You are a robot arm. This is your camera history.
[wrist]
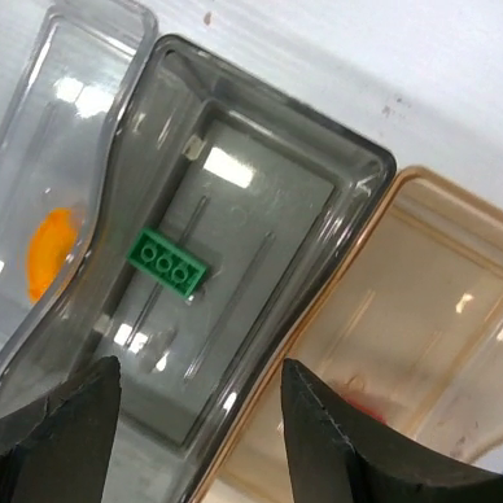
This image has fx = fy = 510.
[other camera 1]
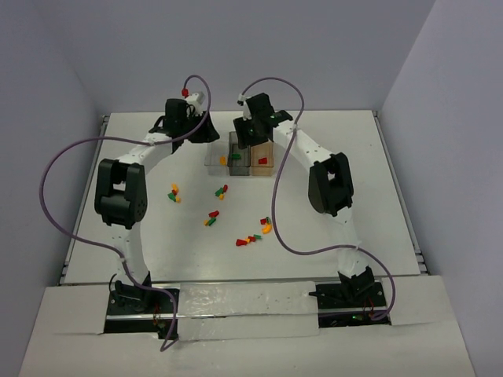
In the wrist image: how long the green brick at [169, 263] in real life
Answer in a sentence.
The maximum extent of the green brick at [169, 263] is roughly 33 mm.
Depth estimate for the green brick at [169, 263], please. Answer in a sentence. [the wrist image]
From the lens, the green brick at [169, 263] is about 214 mm away.
